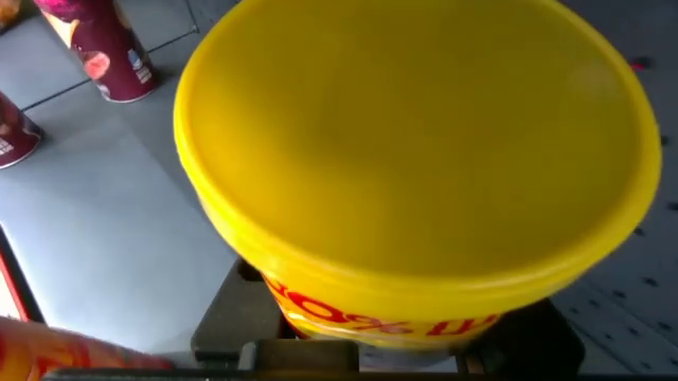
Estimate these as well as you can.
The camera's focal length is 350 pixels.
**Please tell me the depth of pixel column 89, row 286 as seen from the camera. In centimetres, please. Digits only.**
27.3

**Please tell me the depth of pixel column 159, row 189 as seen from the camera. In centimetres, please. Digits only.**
32.7

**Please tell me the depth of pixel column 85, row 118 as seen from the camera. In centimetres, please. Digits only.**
37.7

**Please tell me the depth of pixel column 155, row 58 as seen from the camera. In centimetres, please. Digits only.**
43.1

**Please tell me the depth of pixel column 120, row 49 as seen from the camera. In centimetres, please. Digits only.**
33.7

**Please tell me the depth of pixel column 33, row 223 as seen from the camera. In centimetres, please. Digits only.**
30.4

